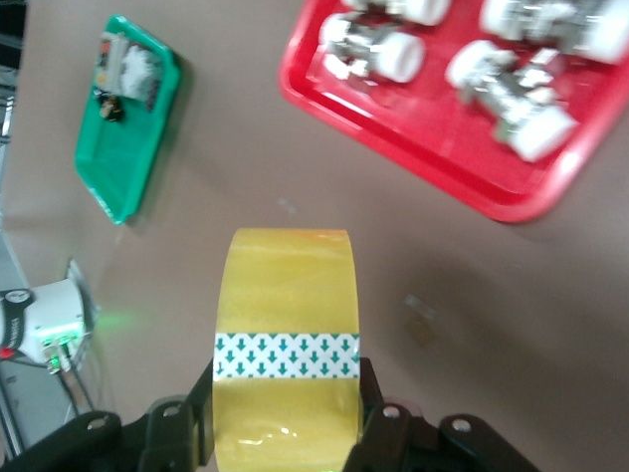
<question>Which is the more distant of the point at (515, 355) and the point at (168, 105)?</question>
<answer>The farther one is the point at (168, 105).</answer>
<question>Give the depth of the point at (242, 289) relative to the camera. Give it in inches.</question>
<answer>That's 4.7 inches.</answer>
<question>How far does the point at (335, 414) sit from the point at (49, 177)? Give it in inches.</question>
<answer>Estimated: 46.4 inches.</answer>
